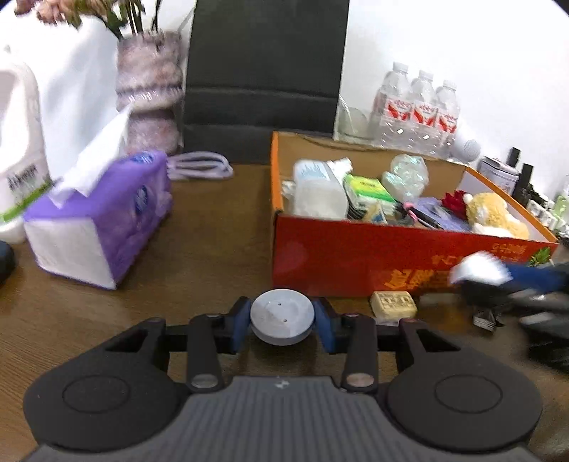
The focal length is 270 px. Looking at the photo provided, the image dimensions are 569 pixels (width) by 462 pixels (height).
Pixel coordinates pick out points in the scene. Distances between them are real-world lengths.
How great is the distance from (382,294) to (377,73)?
1.585ft

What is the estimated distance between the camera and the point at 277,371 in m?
0.147

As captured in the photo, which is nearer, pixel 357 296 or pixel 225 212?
pixel 357 296

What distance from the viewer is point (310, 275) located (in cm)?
18.3

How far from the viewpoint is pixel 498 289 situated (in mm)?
115

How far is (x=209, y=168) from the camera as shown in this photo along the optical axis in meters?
0.397

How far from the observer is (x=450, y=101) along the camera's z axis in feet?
1.456

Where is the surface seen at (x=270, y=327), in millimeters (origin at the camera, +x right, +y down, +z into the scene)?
(-7, 46, 132)

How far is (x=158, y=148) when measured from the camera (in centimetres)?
43.5

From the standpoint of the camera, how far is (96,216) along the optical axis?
146 millimetres

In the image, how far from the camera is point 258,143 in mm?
425

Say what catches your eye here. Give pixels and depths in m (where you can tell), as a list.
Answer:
- clear bottle [319, 187]
- plush toy [493, 214]: 0.250 m
- red cardboard box [355, 255]: 0.172 m
- green packet [370, 187]: 0.300 m

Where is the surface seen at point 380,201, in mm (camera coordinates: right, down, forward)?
(108, -41, 282)

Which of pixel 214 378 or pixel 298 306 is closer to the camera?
pixel 214 378

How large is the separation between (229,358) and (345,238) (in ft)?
0.341

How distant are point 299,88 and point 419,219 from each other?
0.894 ft

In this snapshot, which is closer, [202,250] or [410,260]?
[410,260]

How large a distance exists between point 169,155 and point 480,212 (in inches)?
20.37
